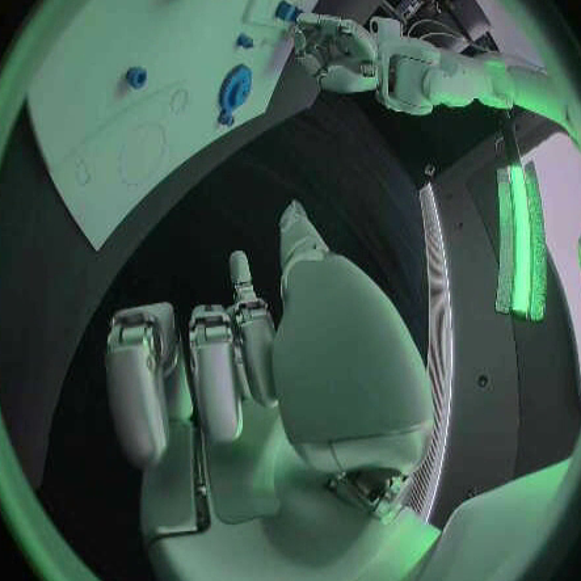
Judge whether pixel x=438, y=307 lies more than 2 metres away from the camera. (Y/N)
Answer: N
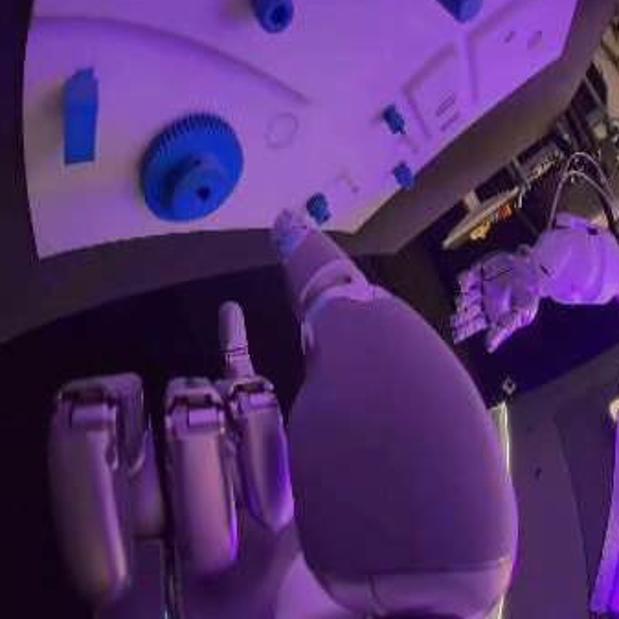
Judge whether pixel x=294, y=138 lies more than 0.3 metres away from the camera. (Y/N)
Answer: N
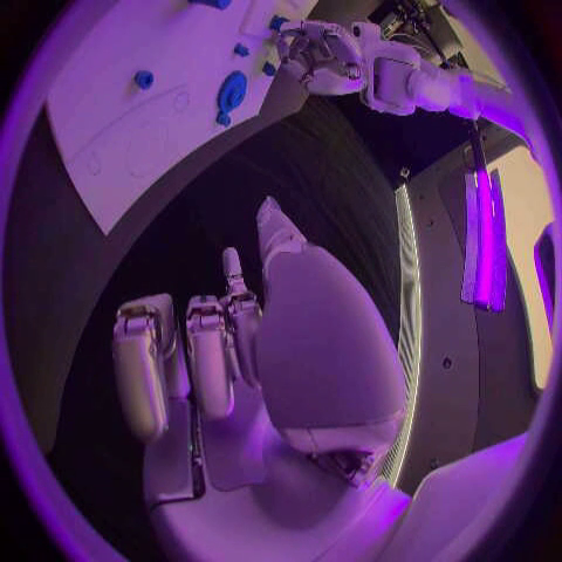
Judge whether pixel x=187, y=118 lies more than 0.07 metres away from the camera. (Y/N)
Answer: Y
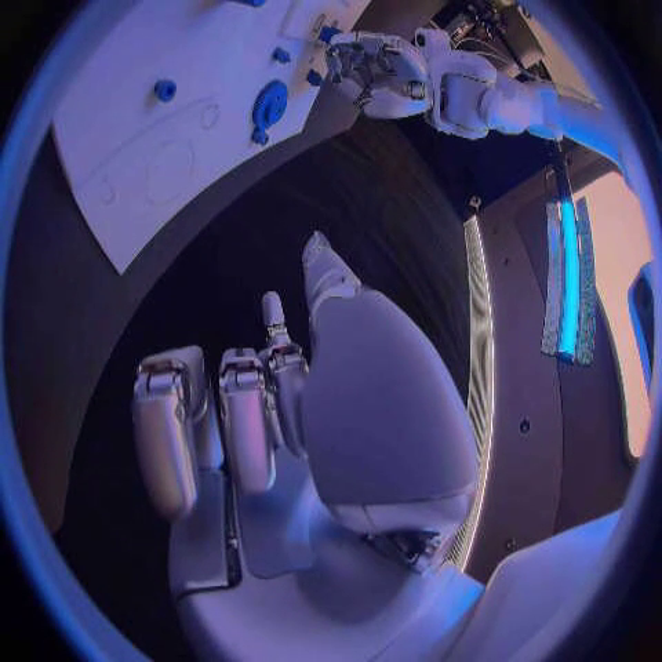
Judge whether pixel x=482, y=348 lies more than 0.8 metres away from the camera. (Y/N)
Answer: Y
